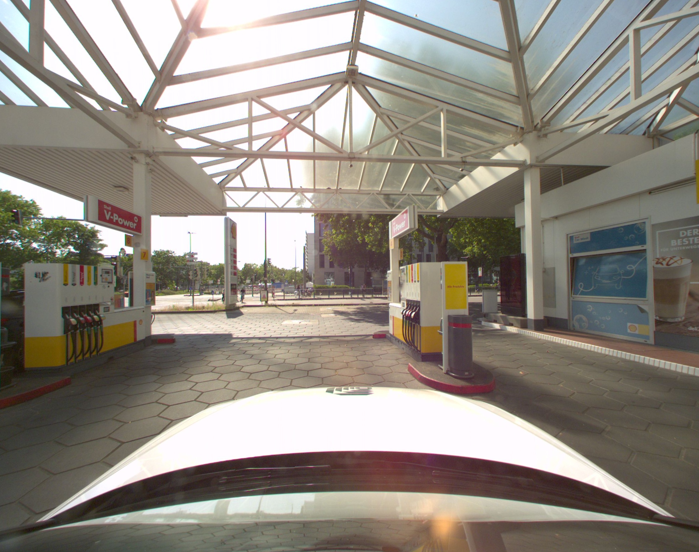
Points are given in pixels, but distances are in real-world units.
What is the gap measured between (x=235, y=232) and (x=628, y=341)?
20.2m

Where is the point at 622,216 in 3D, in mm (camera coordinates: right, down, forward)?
(6550, -1393, 6897)

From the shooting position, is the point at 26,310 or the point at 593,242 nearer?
the point at 26,310

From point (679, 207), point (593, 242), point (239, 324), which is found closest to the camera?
point (679, 207)

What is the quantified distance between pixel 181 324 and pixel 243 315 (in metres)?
3.48

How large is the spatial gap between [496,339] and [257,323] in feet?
28.1

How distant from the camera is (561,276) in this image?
8609 mm

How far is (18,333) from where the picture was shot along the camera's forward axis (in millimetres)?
4161

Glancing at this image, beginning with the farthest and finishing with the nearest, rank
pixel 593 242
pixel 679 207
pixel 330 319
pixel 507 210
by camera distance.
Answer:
pixel 507 210 > pixel 330 319 > pixel 593 242 > pixel 679 207

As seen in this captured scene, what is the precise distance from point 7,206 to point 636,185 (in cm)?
7904

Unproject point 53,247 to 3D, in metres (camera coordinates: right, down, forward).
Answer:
(-54.73, -5.15, 51.31)

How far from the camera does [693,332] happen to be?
5606 millimetres

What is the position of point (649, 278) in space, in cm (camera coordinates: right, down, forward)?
(661, 5, 633)

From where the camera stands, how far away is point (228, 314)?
1493 centimetres

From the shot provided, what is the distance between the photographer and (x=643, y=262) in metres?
6.57

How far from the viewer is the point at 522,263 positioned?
9.25 metres

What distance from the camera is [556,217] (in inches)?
344

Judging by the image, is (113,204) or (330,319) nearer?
(113,204)

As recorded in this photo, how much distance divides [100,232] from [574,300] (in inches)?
2981

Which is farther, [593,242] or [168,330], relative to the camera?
[168,330]

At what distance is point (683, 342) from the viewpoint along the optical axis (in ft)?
18.9

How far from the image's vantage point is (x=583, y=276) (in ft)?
26.2

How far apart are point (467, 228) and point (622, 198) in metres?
21.7
